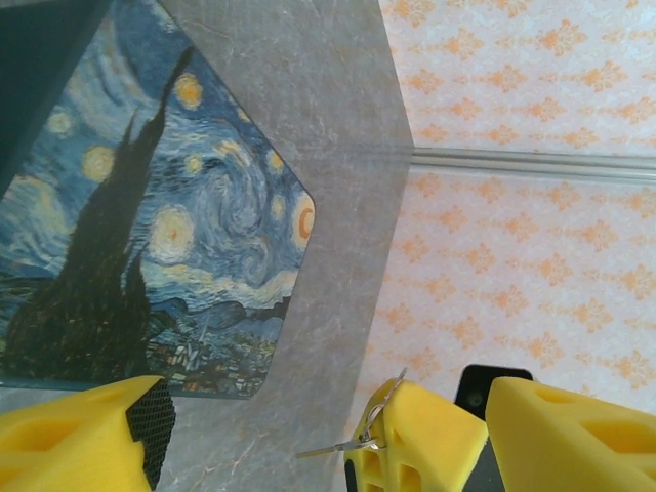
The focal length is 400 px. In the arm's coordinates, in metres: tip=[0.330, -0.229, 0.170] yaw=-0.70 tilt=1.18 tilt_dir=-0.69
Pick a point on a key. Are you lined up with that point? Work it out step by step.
Key: pixel (355, 441)
Where the gripper would land, going straight down: (77, 317)
Gap right in the image ~ 0.036 m
Gap up in the image ~ -0.058 m
Image right, in the arm's axes = (cos(yaw), sin(yaw)) = (cos(-0.70), sin(-0.70)) = (0.765, -0.644)
Image up, in the arm's axes = (-sin(yaw), cos(yaw)) = (0.644, 0.765)
Move = gap right * image right + gap up * image up = 0.036 * (0.765, -0.644) + (-0.058) * (0.644, 0.765) = (-0.010, -0.068) m
Goal = tip + move = (0.330, -0.229) + (-0.010, -0.068) = (0.320, -0.297) m
Distance to move = sqrt((-0.010)**2 + (-0.068)**2) = 0.069 m
Lined up (within 0.02 m)? 0.069 >= 0.02, so no
